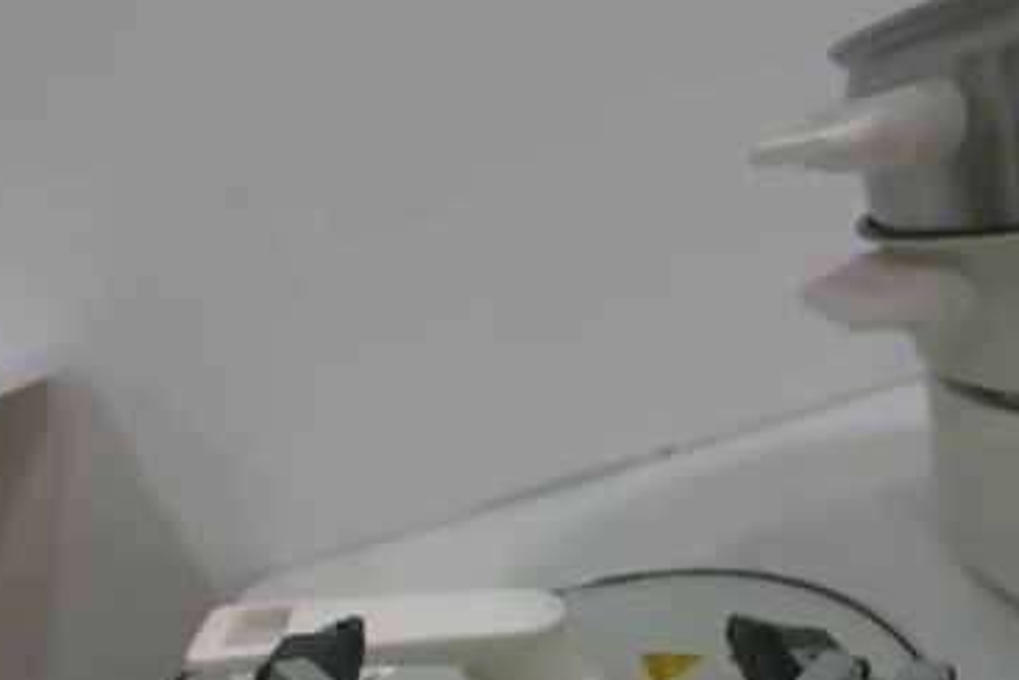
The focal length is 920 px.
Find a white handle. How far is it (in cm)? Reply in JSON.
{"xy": [897, 129], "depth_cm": 28.4}
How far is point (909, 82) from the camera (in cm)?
29.0
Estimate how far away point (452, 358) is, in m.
0.661
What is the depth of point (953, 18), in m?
0.273
